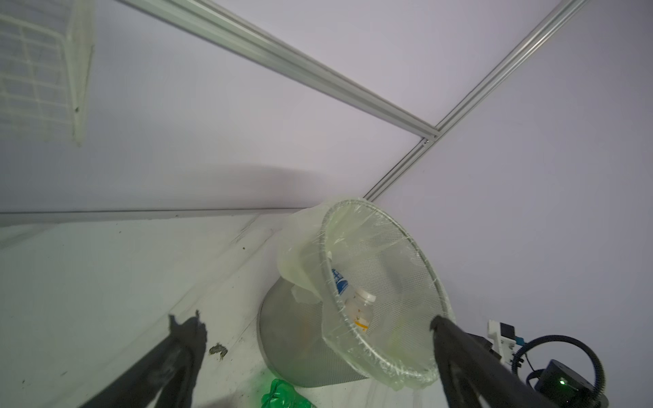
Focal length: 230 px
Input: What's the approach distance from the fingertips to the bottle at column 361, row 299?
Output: approx. 10.8 inches
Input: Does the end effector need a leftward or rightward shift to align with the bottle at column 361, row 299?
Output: right
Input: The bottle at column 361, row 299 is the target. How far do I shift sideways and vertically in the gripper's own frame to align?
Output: right 3.3 inches and down 11.7 inches
